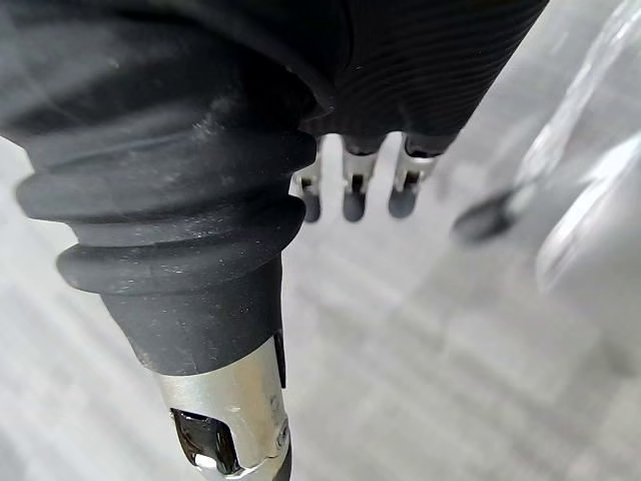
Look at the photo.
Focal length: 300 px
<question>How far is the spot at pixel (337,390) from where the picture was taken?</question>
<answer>65.6 centimeters</answer>
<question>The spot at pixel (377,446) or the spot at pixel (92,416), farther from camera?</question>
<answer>the spot at pixel (92,416)</answer>
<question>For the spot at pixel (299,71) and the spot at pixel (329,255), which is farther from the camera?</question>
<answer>the spot at pixel (329,255)</answer>
